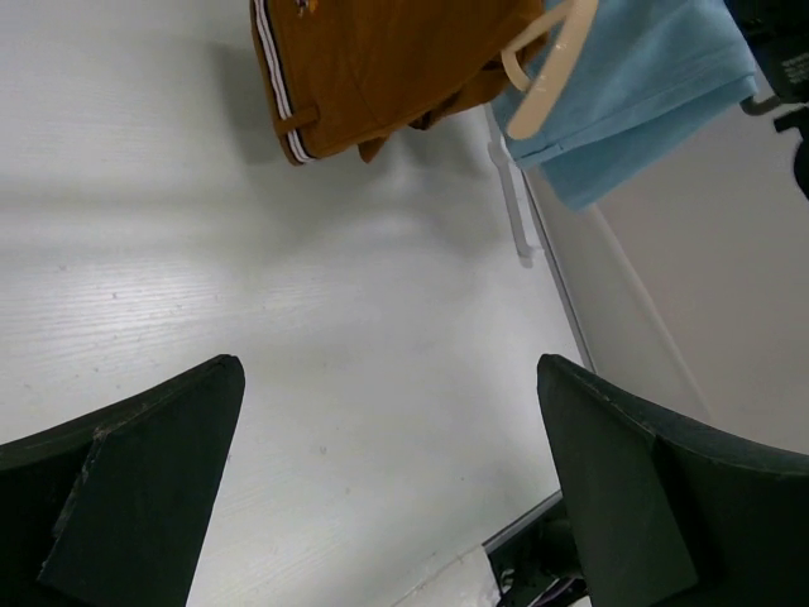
(1) For the brown cloth at (355,70), what's the left/right correction for the gripper? Report lengths in cm.
Solution: left: 3.4 cm
(2) Advance the TCP 51 cm along its approach direction: would it remain short of the brown cloth at (355,70)? Return a boolean.
Solution: false
